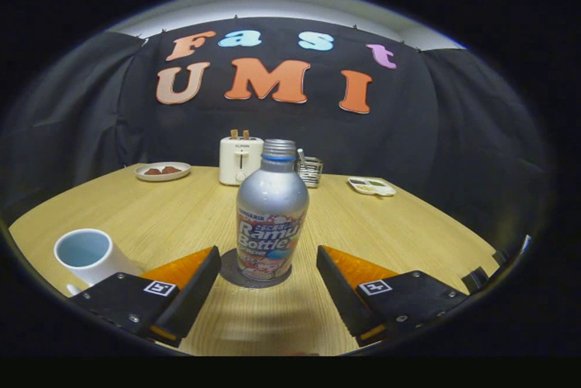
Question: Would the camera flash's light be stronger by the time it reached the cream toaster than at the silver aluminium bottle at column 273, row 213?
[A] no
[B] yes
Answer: A

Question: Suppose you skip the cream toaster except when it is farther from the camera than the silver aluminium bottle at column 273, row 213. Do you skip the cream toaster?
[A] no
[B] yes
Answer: A

